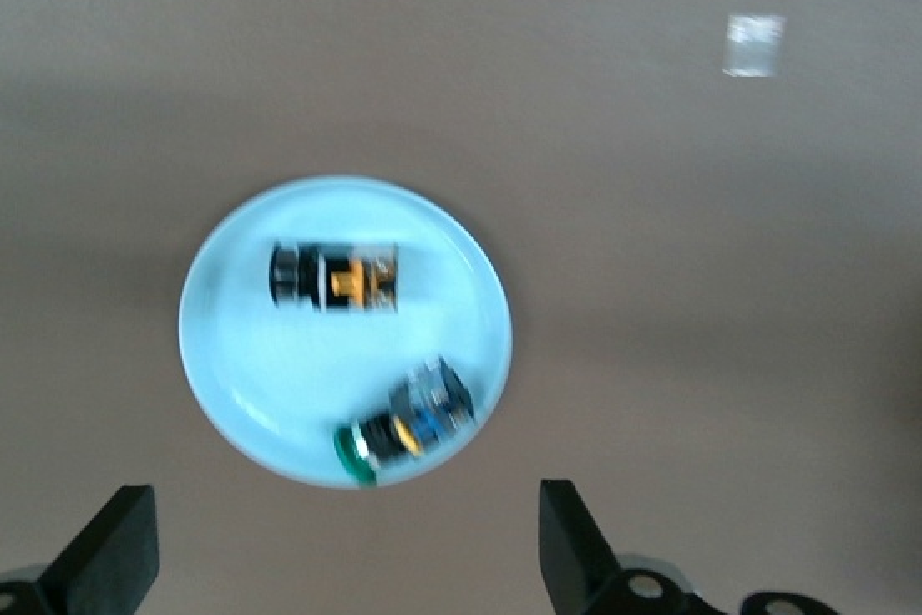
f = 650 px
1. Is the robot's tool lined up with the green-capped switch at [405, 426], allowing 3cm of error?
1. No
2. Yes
1. No
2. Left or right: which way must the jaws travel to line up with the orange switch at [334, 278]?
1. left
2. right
1. left
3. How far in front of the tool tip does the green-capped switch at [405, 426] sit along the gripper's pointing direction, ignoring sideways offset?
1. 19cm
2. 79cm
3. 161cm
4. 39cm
1. 19cm
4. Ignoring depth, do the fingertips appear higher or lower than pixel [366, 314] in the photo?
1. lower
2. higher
1. lower
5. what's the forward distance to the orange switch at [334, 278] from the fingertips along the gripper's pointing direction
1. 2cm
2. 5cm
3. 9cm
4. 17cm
4. 17cm
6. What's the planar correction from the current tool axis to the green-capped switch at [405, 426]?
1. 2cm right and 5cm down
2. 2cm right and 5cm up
1. 2cm right and 5cm down
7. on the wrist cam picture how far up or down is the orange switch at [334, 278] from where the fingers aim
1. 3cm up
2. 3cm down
1. 3cm up
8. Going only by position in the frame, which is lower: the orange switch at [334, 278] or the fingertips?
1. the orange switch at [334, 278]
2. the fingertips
2. the fingertips
